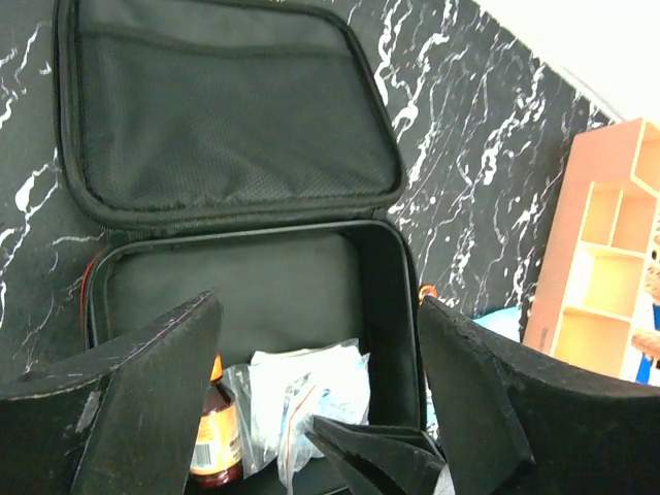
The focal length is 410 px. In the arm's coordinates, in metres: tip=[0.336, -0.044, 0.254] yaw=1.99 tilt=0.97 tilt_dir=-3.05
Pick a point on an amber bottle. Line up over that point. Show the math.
Amber bottle: pixel (217, 466)
Going straight down, the gripper lands at: (211, 277)
Gap right in the image ≈ -0.002 m
Gap up in the image ≈ -0.147 m
Image right, in the arm's axes = (cos(yaw), sin(yaw)) = (cos(1.99), sin(1.99)) = (-0.407, 0.913)
Image up, in the arm's axes = (-sin(yaw), cos(yaw)) = (-0.913, -0.407)
Move = gap right × image right + gap up × image up = -0.002 × (-0.407, 0.913) + (-0.147) × (-0.913, -0.407) = (0.135, 0.058) m
New position = tip + move = (0.336, -0.044) + (0.135, 0.058) = (0.471, 0.014) m
Length of the move = √(0.135² + 0.058²) = 0.147 m
Lined up to begin with (within 0.02 m)? 0.147 ≥ 0.02, so no
